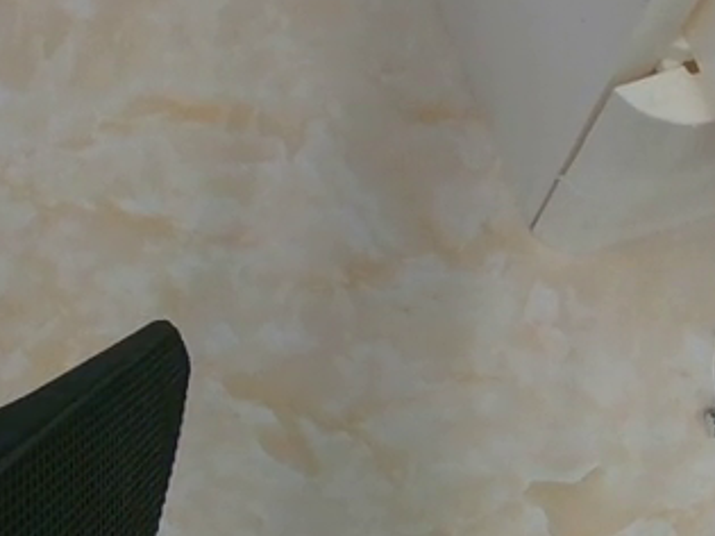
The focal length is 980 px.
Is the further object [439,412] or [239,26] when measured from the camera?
[239,26]

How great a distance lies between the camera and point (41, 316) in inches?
15.58

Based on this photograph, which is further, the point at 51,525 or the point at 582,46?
the point at 582,46

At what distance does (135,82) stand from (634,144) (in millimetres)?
230

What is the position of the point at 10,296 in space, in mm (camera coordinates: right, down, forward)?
(-135, 10, 398)

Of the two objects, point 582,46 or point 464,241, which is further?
point 464,241

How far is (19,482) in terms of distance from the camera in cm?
9.6

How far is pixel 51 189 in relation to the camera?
407 mm

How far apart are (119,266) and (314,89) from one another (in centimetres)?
10.7

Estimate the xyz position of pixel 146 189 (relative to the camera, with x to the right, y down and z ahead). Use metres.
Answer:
(-0.084, -0.032, 0.405)

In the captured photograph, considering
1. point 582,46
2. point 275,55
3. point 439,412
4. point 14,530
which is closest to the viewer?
point 14,530

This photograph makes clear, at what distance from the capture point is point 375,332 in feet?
1.278

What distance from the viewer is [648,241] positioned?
0.393 m

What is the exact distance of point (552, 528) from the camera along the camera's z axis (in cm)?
37.1

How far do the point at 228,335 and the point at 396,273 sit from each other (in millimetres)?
70

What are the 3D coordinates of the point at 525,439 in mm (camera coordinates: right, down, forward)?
(65, 66, 379)

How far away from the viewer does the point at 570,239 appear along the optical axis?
14.78 inches

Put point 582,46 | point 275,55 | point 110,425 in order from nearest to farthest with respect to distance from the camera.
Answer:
point 110,425 < point 582,46 < point 275,55

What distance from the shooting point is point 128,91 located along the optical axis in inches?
16.31

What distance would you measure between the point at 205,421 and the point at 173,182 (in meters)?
0.096

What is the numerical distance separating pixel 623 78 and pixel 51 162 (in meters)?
0.252

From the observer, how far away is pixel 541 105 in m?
0.316

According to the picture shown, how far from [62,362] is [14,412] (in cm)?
29.3
